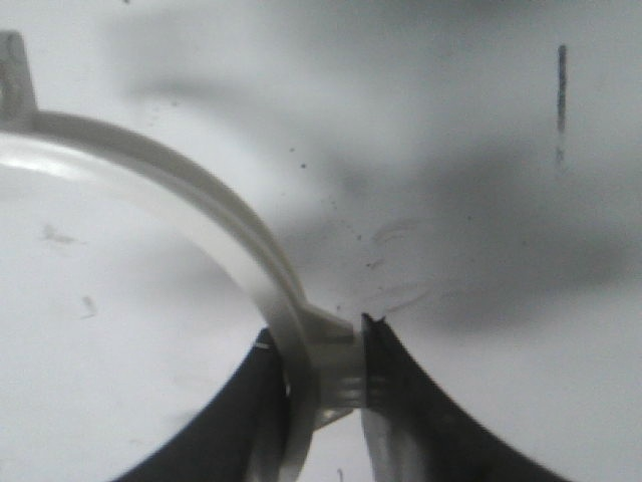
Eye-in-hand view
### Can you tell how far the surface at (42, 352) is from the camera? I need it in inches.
about 6.6 inches

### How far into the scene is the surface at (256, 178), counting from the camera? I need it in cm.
about 14.9 centimeters

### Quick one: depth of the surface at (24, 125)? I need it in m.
about 0.090 meters

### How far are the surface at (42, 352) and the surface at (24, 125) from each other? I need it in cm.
about 10.7 centimeters

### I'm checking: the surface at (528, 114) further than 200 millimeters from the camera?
no

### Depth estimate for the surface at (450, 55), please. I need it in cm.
about 14.0 centimeters

